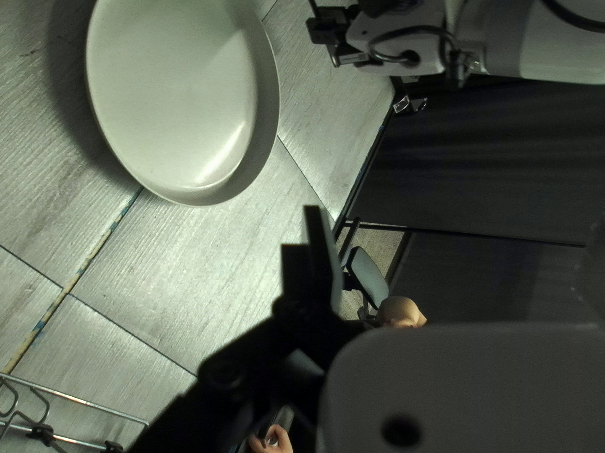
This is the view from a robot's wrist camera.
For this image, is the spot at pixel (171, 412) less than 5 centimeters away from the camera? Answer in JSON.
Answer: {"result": false}
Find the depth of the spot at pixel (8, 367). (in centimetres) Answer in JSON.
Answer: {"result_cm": 35.0}
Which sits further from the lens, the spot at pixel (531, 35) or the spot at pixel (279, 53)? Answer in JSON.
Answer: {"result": "spot at pixel (279, 53)"}
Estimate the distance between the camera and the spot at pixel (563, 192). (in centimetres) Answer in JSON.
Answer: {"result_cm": 198.2}
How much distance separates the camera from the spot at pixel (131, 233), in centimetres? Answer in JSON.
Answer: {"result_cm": 43.4}
